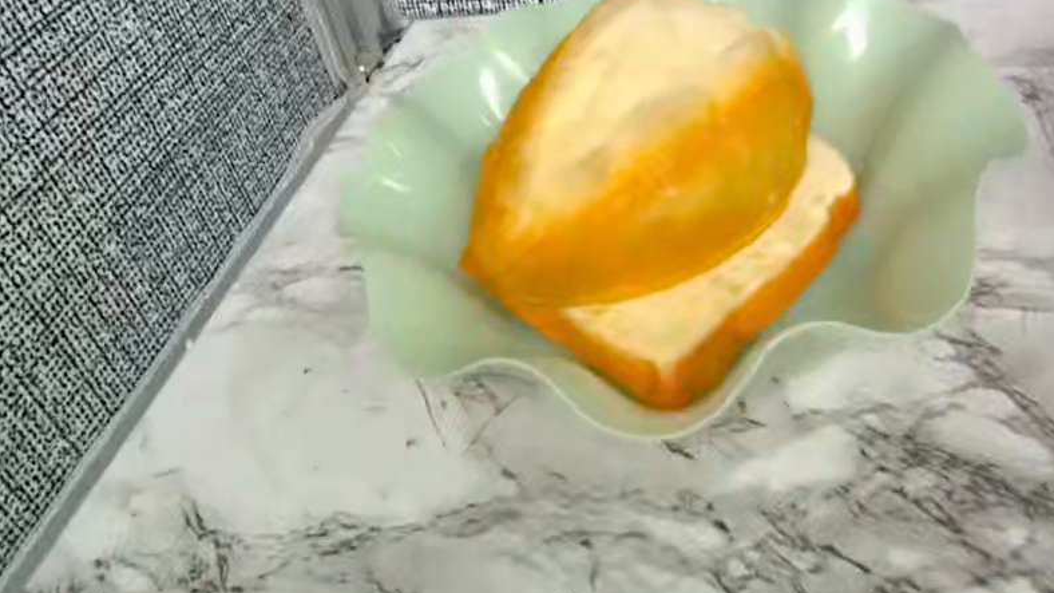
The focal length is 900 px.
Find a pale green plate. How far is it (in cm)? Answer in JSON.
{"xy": [915, 107], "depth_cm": 31.3}
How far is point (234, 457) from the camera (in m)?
0.31
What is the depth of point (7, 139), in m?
0.37
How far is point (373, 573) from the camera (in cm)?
26.6
